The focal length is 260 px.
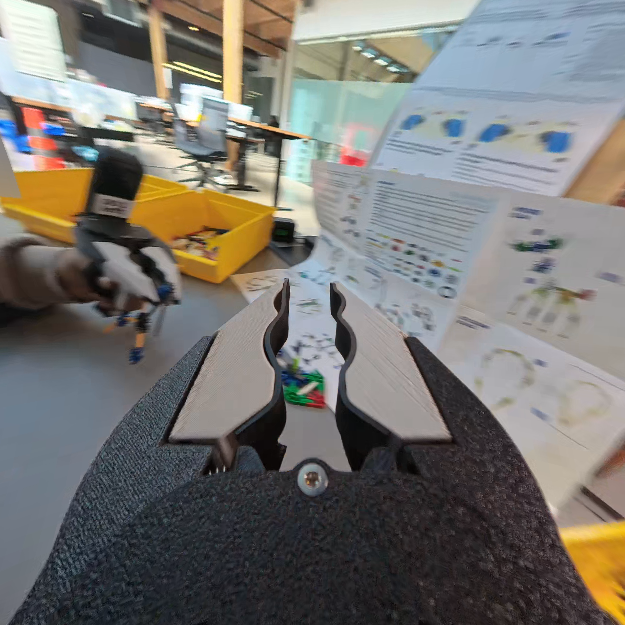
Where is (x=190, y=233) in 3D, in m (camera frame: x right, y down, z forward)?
(-0.319, -0.208, 0.687)

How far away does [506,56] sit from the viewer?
0.379 metres

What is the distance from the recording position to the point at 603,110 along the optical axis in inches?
11.66

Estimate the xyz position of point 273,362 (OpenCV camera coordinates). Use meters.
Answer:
(-0.013, 0.016, 0.085)

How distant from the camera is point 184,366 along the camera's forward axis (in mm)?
83

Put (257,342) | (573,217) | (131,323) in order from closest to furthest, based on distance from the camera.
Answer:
(257,342) → (573,217) → (131,323)

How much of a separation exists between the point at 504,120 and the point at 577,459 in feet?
1.366

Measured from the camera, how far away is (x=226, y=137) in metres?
3.293

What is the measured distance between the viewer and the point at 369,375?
8.0cm

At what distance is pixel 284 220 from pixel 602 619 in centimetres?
78.9

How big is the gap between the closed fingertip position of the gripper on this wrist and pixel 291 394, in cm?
21.5

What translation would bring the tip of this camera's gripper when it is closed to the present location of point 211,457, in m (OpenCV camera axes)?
(-0.023, 0.047, -0.093)

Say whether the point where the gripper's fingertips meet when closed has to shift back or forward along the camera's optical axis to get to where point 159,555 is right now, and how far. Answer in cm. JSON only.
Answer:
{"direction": "back", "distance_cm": 11.0}

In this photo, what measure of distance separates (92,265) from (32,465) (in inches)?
7.34

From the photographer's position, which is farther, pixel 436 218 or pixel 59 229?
pixel 59 229

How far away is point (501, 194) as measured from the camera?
0.304 metres

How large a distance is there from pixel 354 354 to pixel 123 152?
34.8cm

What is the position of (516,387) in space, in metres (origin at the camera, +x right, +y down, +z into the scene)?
(0.242, 0.089, 0.311)

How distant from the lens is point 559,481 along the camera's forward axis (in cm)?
27.2

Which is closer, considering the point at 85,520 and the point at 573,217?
the point at 85,520

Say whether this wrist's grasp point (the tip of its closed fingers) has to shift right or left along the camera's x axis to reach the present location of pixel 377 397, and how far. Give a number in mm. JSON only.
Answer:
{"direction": "right", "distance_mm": 18}

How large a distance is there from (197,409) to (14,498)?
0.886 ft

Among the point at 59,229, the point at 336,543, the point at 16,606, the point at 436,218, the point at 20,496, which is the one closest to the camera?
the point at 336,543

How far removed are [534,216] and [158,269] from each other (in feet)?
1.365

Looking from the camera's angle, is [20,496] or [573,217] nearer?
[20,496]

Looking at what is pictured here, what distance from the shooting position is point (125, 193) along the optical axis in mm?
309

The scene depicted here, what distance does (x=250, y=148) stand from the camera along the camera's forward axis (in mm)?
4669
